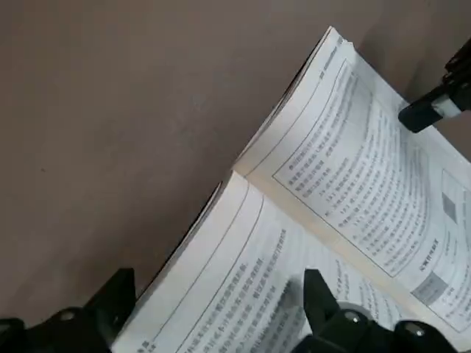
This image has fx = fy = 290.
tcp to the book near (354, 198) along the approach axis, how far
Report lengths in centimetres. Approximately 4.1 centimetres.
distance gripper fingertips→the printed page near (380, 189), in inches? Approximately 4.9 inches.
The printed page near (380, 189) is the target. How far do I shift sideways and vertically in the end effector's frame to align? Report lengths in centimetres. Right by 10.8 centimetres, then up by 3.9 centimetres.
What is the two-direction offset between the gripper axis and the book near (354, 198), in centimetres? Right by 8.7 centimetres, then up by 3.4 centimetres.
